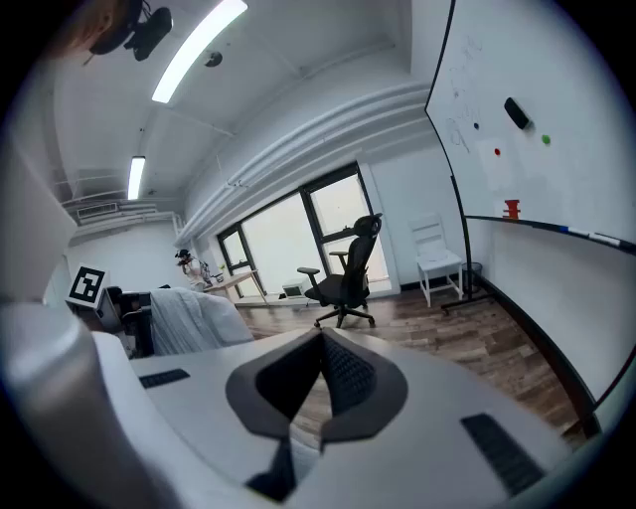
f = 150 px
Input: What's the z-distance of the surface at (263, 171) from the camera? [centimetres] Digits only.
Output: 175.5
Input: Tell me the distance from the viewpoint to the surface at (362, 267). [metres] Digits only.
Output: 1.403
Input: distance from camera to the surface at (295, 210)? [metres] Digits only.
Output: 2.377
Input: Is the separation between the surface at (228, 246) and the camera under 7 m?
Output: yes
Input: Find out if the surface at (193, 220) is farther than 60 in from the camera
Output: yes
